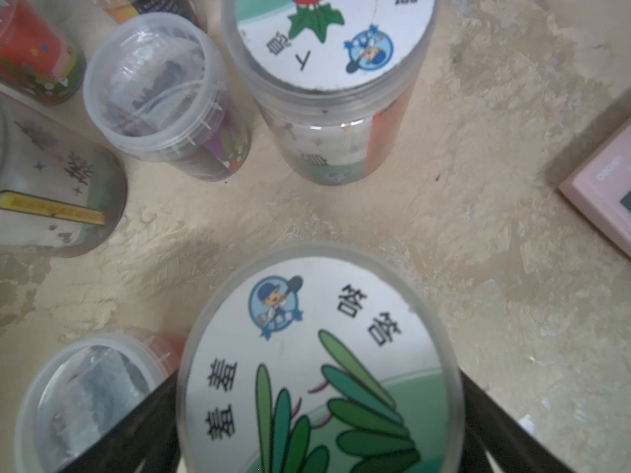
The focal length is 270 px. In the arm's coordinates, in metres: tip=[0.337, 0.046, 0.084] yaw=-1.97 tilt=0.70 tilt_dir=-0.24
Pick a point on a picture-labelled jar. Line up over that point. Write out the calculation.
Picture-labelled jar: pixel (35, 186)
Going straight down, the gripper lands at: (320, 385)
Gap right in the image ≈ -0.151 m
Gap up in the image ≈ 0.081 m
Image right, in the arm's axes = (cos(yaw), sin(yaw)) = (cos(-1.97), sin(-1.97)) = (-0.389, -0.921)
Image up, in the arm's axes = (-sin(yaw), cos(yaw)) = (0.921, -0.389)
Move = gap right × image right + gap up × image up = -0.151 × (-0.389, -0.921) + 0.081 × (0.921, -0.389) = (0.133, 0.108) m
Goal = tip + move = (0.337, 0.046) + (0.133, 0.108) = (0.470, 0.154) m
Length of the move = √(0.133² + 0.108²) = 0.171 m
Already lined up (within 0.02 m)? 0.171 ≥ 0.02, so no
